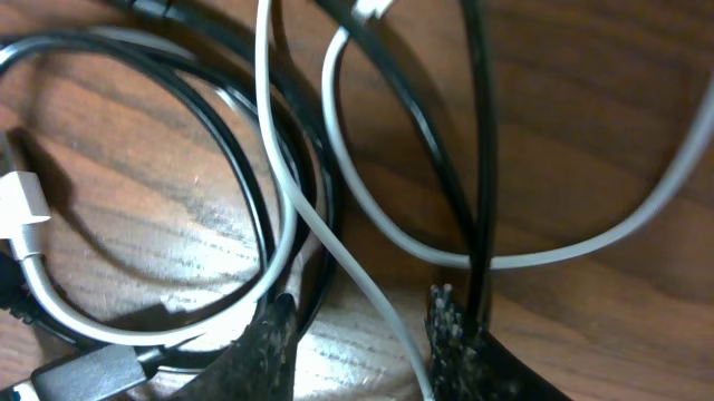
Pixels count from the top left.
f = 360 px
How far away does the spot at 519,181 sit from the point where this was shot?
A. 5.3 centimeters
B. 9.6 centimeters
B. 9.6 centimeters
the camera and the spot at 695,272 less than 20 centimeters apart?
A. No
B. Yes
B. Yes
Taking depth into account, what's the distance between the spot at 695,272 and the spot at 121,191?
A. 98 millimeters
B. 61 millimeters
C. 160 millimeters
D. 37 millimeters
C. 160 millimeters
